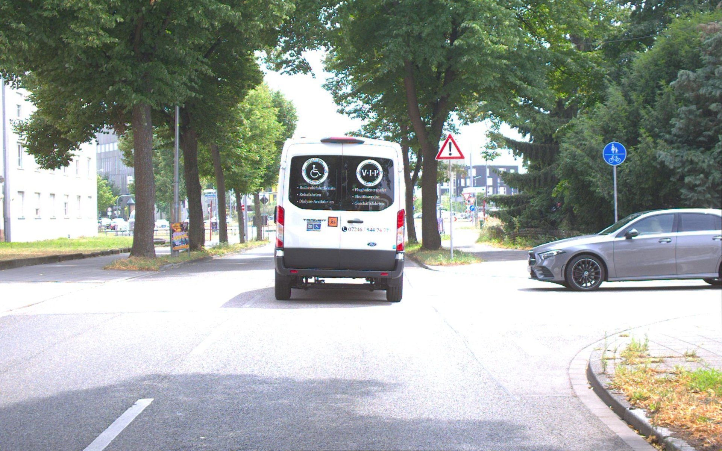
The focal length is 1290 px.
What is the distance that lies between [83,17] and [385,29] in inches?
572

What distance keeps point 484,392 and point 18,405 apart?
3.69 meters

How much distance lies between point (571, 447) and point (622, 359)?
3630 mm

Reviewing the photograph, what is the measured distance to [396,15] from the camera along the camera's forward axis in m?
43.7

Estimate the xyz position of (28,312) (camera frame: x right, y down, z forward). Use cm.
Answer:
(-478, 132, 1867)

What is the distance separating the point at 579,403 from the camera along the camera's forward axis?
32.6ft

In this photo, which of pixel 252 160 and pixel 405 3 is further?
pixel 252 160

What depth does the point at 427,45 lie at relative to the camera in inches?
1601

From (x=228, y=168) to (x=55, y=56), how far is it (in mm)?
24570

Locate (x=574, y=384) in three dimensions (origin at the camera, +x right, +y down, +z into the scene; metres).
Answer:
(1.84, 1.38, 10.97)

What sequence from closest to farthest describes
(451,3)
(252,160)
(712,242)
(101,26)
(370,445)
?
(370,445)
(712,242)
(101,26)
(451,3)
(252,160)

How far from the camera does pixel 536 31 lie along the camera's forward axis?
4066cm

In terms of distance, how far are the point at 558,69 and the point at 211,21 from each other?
48.8ft

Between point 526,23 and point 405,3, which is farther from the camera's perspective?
point 405,3

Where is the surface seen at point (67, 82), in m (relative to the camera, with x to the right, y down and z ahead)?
(-7.83, -3.70, 34.59)

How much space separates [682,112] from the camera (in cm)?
3583

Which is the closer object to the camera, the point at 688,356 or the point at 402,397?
the point at 402,397

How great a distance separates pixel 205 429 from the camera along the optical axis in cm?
871

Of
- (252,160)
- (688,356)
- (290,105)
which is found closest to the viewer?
(688,356)

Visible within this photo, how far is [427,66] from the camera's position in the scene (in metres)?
44.1

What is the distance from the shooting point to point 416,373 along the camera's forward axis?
1160 centimetres

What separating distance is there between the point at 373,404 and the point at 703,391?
97.5 inches

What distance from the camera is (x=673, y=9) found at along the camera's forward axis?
4732 centimetres
